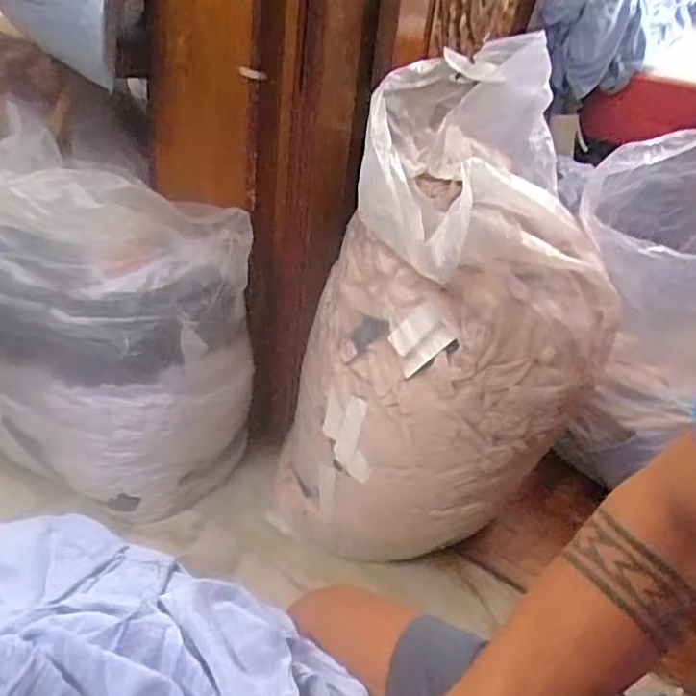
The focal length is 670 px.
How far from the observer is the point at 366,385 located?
1.22 metres

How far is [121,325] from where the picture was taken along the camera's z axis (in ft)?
3.91

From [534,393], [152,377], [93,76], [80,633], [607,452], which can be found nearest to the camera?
[80,633]

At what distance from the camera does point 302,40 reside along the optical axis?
1.11 m

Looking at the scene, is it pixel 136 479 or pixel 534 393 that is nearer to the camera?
pixel 534 393

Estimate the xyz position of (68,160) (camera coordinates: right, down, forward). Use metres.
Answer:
(-0.542, -0.365, 1.292)

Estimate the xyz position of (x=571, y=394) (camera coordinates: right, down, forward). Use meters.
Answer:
(0.373, 0.078, 1.111)

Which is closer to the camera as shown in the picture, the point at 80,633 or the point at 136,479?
the point at 80,633

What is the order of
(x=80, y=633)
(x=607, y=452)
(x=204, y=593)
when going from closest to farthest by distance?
(x=80, y=633)
(x=204, y=593)
(x=607, y=452)

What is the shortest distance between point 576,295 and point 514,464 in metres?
0.31

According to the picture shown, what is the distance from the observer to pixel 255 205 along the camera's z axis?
1.31 metres

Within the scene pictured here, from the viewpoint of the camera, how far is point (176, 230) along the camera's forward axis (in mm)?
1262

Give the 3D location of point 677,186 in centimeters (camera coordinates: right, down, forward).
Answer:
(70.6, -34.7, 142.7)

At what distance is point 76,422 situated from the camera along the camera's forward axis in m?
1.28

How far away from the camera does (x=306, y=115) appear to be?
1.25 meters

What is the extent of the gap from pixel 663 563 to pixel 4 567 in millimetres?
543

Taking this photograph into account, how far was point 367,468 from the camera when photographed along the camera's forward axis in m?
1.22

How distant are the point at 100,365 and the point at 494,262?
71.1 cm

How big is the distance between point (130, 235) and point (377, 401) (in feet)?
1.78

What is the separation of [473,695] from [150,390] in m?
0.96

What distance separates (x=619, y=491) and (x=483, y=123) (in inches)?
37.34

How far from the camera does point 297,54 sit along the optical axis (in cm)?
110.2

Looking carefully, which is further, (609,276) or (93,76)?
(93,76)
